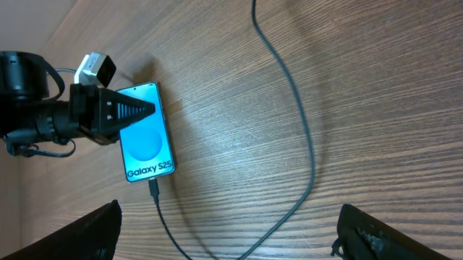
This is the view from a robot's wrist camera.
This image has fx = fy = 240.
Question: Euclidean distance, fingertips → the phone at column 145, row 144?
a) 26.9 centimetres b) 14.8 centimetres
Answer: a)

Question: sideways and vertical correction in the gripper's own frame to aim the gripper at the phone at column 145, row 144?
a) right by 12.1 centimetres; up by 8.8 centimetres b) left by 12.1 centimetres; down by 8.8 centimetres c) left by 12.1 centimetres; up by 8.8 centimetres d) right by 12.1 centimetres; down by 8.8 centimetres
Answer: b)

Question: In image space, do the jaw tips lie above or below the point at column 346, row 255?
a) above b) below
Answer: a)

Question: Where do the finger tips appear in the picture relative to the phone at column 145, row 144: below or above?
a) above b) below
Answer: b)

